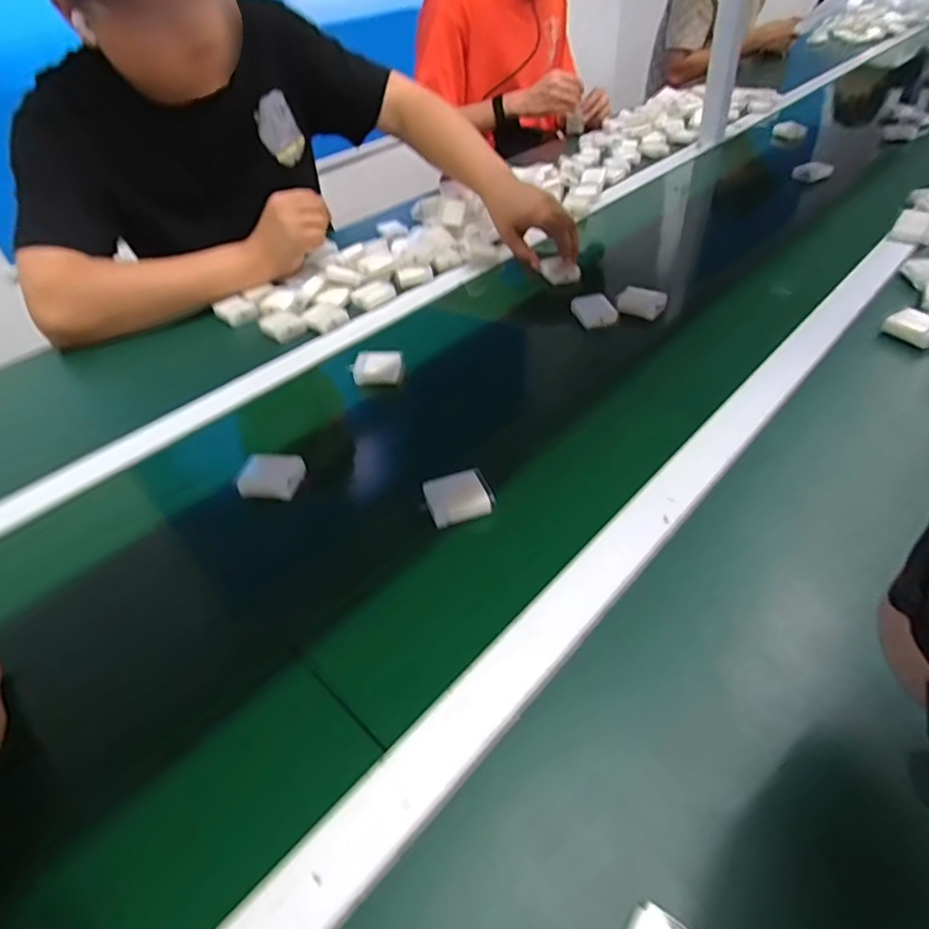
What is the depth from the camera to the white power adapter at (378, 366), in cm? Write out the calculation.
Opposite edges: (351, 368), (405, 368)
Actual size across the view ≈ 5.9 cm
Size in pixels = 405 - 351 = 54 px
Focal length ≈ 570 px
Distance = focal length · actual size / size in pixels = 570 · 5.9 / 54 = 62.3 cm
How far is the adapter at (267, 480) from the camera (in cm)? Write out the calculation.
Opposite edges: (237, 476), (304, 478)
Actual size across the view ≈ 6.1 cm
Size in pixels = √((304 - 237)² + (478 - 476)²) = 67 px
Distance = focal length · actual size / size in pixels = 570 · 6.1 / 67 = 51.9 cm
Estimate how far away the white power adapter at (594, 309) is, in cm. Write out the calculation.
Opposite edges: (571, 311), (618, 311)
Actual size across the view ≈ 5.6 cm
Size in pixels = 618 - 571 = 47 px
Distance = focal length · actual size / size in pixels = 570 · 5.6 / 47 = 67.9 cm
